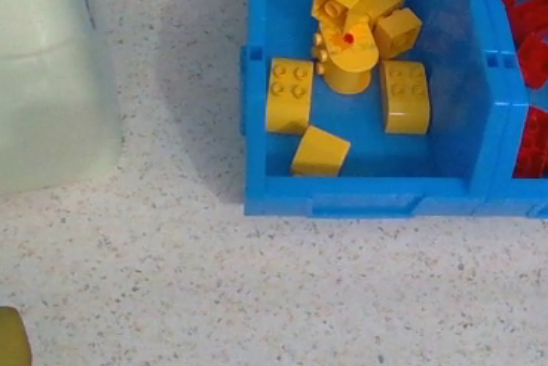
Give the lateral move that would center the gripper on the yellow brick seen at x=291, y=76. Answer in centimeters. Answer: From here, 1.6 cm to the left.
Along the gripper's forward direction, how far do the fingertips have left to the yellow brick seen at x=291, y=76 in centimeters? Answer: Looks like 33.8 cm.
